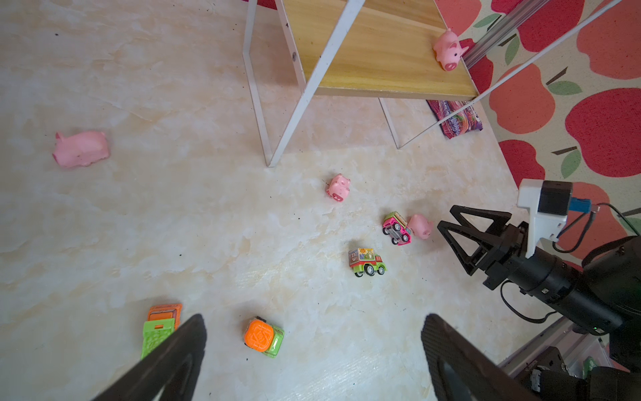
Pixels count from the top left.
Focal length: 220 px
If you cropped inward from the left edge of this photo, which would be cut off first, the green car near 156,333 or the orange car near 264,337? the green car
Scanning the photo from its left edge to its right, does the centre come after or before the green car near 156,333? after
